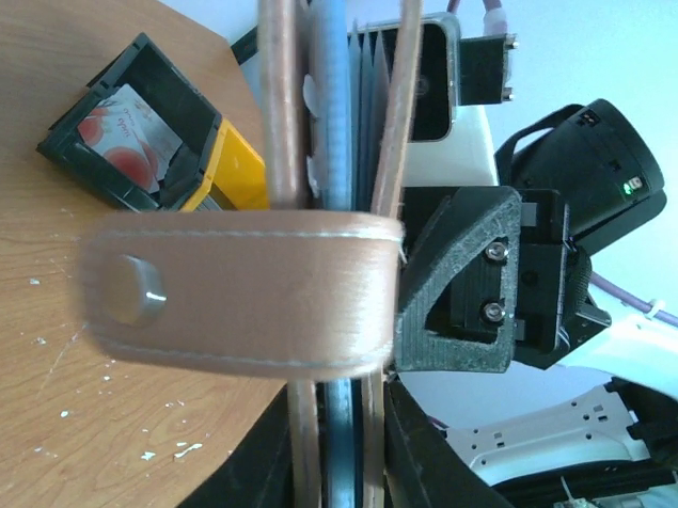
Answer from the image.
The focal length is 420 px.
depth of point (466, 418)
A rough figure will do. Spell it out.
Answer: thirty-two inches
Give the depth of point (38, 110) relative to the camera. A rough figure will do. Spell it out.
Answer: fifteen inches
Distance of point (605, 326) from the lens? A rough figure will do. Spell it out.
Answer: ten inches
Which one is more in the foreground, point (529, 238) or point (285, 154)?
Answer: point (285, 154)
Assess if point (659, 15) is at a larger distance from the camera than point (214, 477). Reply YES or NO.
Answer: YES
